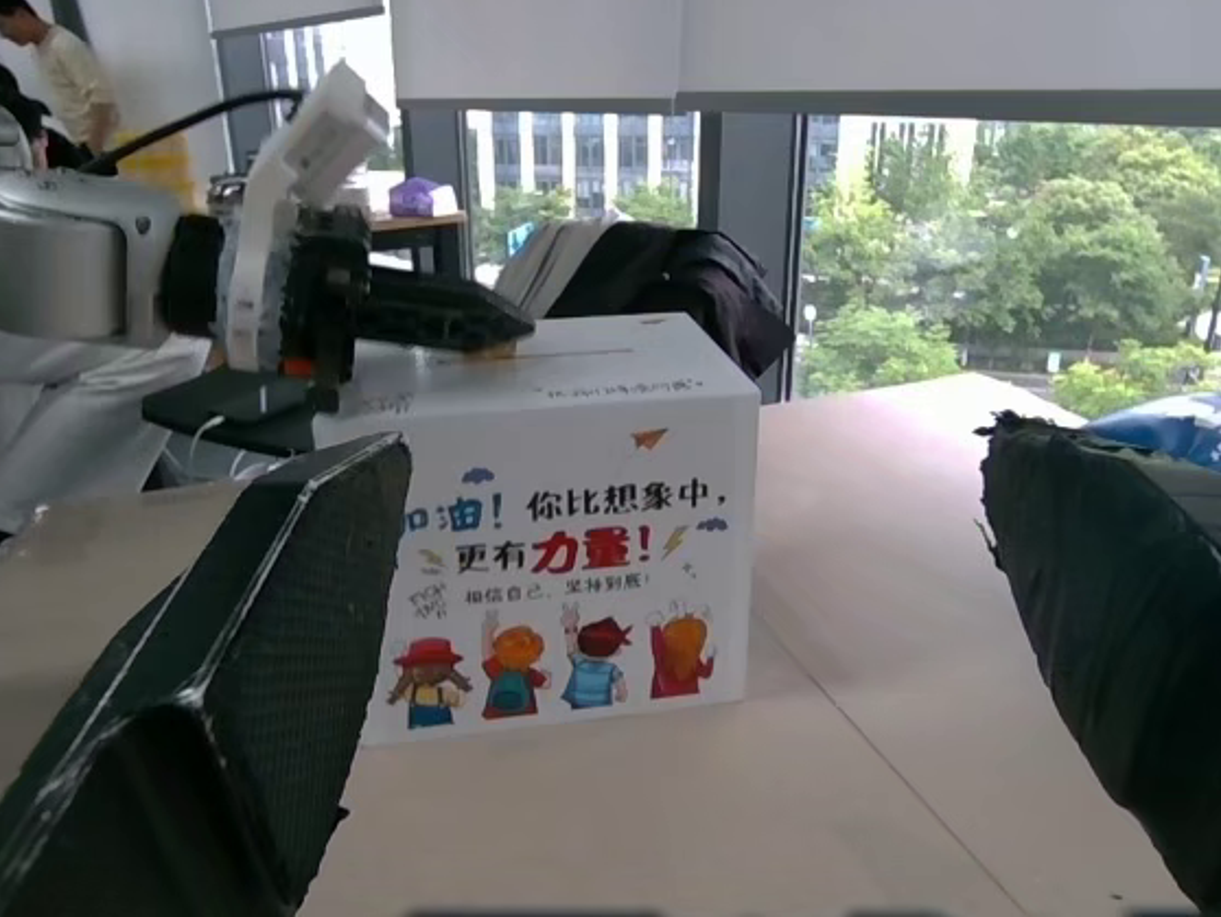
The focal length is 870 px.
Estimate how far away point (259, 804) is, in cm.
6.3
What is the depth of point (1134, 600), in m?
0.072
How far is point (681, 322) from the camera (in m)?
0.401
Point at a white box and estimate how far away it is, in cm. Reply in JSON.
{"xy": [580, 521], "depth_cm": 32.4}
